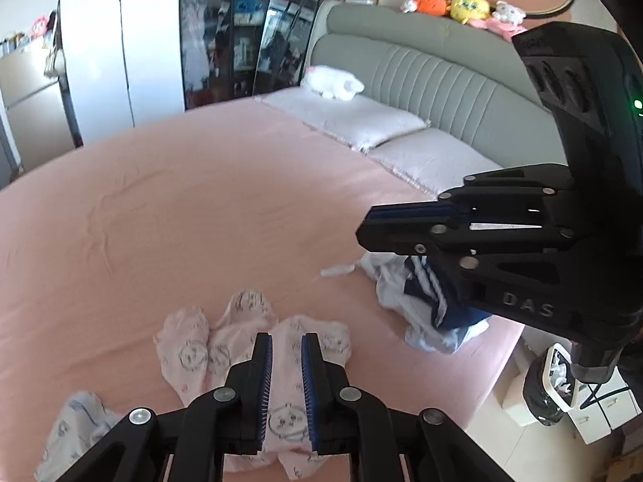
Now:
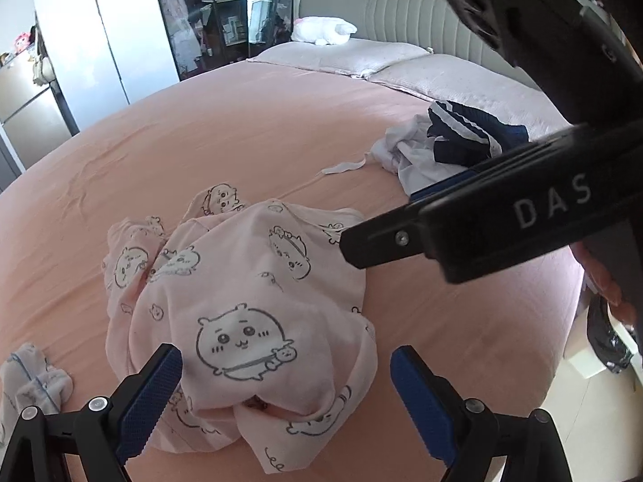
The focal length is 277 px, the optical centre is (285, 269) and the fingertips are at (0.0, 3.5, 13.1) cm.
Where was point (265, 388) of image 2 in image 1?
[303, 444]
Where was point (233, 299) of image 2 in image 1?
[282, 398]
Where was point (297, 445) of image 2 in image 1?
[310, 466]
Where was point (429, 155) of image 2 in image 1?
[401, 284]
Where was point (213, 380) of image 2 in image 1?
[276, 440]
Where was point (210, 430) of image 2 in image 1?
[258, 459]
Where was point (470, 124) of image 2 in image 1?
[433, 283]
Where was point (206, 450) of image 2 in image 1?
[249, 469]
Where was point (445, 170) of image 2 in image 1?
[409, 300]
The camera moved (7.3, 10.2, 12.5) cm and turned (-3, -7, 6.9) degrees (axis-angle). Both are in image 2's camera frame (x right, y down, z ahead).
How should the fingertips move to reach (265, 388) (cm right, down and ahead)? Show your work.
Same point in image 1: (303, 444)
Lens distortion: too large to triangulate
Depth ≈ 12.2 cm
Right of the camera ≈ -0.9 cm
Down from the camera ≈ 5.6 cm
Offset = (right, down, depth) - fingertips = (-0.9, 5.6, 12.2) - (0.0, 3.5, 13.1) = (-0.9, 2.1, -0.9) cm
Would the fingertips close on that exact spot? no
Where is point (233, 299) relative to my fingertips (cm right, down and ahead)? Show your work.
Same point in image 1: (282, 398)
Lens distortion: small
Corrected for the turn = (282, 398) rotated by (3, 7, -6.9) degrees = (330, 379)
Shift in x = 330 - 233 = 97 px
Pixels from centre = 330 - 285 = 45 px
Depth = (focal length · move right - pixels from centre · move ahead) / shift = (277 · 7.3 - 45 · 12.5) / 97 = (2022.1 - 562.5) / 97 = 1459.6 / 97 = 15.0 cm
Right of the camera = (x - centre x) · depth / focal length = (233 - 285) · 15.0 / 277 = -2.8 cm
Down from the camera = (y - centre y) · depth / focal length = (299 - 269) · 15.0 / 277 = 1.6 cm
Offset = (right, down, depth) - fingertips = (-2.8, 1.6, 15.0) - (0.0, 3.5, 13.1) = (-2.8, -1.9, 1.9) cm
Would the fingertips close on that exact spot? no
